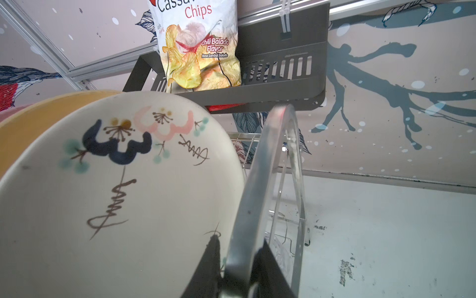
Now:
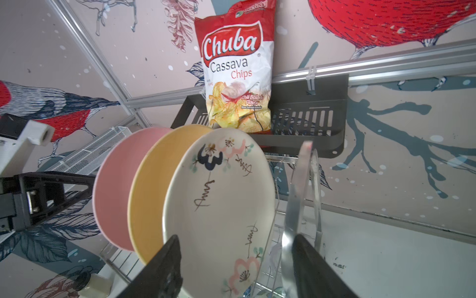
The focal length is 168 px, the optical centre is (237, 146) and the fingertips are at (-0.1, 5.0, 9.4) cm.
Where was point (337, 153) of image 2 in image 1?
[318, 104]
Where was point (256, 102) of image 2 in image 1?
[220, 49]
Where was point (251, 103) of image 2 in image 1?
[213, 49]
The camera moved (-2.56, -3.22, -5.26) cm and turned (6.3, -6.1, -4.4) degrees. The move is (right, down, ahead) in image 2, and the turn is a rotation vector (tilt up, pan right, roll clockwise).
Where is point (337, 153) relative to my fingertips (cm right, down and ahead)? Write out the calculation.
Same point in image 1: (318, 104)
Lens distortion: small, but non-square pixels can throw off triangulation
Depth ≈ 27.9 cm
Right of the camera ≈ 16.8 cm
Down from the camera ≈ 1.1 cm
From the fingertips = (right, down, depth) − fingertips = (16.8, 1.1, 27.9) − (-0.1, 5.0, 9.4) = (16.9, -3.9, 18.5) cm
Is that point where the fingertips would close? no
